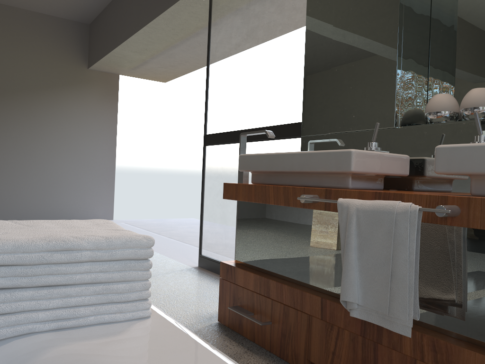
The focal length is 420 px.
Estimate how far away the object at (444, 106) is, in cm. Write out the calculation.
Edges: (424, 109), (459, 109)
Actual size ≈ 14.7 cm
Size in the image = 459 − 424 = 35 px
Distance from the camera = focal length × actual size ÷ size in the image = 420 × 14.7 ÷ 35 = 176.4 cm
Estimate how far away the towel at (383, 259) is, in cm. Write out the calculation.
Edges: (390, 200), (390, 330)
Actual size ≈ 39.1 cm
Size in the image = 330 − 200 = 130 px
Distance from the camera = focal length × actual size ÷ size in the image = 420 × 39.1 ÷ 130 = 126.3 cm
